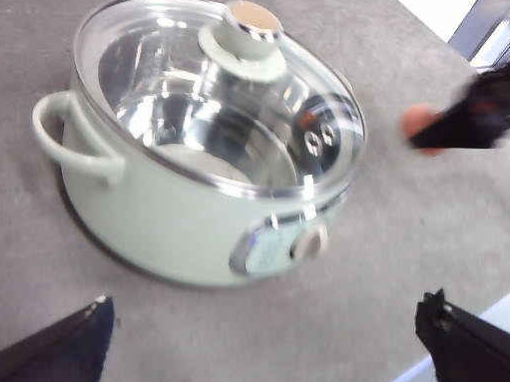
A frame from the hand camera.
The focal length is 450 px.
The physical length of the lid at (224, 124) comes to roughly 239 mm.
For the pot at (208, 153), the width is 216 mm.
